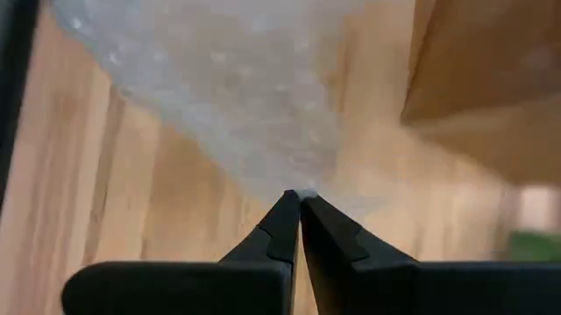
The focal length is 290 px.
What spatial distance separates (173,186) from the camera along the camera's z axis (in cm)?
24.5

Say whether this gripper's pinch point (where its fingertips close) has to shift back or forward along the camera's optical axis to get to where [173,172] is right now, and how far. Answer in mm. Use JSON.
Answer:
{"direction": "forward", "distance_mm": 136}

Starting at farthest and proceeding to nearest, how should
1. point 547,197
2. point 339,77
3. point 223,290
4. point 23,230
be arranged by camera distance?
point 547,197 > point 339,77 > point 23,230 > point 223,290

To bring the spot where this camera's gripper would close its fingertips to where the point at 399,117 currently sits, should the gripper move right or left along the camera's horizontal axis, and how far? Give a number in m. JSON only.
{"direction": "right", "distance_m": 0.127}

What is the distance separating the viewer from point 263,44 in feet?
0.911

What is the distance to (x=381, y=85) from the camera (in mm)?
321

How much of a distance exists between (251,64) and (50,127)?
0.173m

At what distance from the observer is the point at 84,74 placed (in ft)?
0.738

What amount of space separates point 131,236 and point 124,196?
1.33 inches

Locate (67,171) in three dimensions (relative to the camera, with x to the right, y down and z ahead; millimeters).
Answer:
(-166, 10, 219)

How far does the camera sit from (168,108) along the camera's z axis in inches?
9.70

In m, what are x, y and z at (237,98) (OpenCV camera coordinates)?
(-0.040, -0.057, 0.268)

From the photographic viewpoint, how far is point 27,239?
210 mm

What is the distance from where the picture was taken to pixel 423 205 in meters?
0.337

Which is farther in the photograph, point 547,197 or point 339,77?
point 547,197

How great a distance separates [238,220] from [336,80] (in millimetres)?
176

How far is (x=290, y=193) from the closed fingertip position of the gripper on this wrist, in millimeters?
11

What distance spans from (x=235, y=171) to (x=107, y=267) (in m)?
0.230

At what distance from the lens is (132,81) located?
0.238 meters

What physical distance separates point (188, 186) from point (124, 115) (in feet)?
0.260

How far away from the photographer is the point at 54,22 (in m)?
0.219

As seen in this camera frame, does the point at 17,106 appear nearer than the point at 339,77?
Yes

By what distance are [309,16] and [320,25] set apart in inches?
0.58

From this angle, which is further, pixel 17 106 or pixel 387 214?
pixel 387 214

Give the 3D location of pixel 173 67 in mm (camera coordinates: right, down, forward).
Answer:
(-94, -80, 249)

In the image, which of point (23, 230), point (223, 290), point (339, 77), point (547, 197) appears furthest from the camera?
point (547, 197)

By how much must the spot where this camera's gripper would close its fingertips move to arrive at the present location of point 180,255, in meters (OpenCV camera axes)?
(-0.097, 0.065, 0.136)
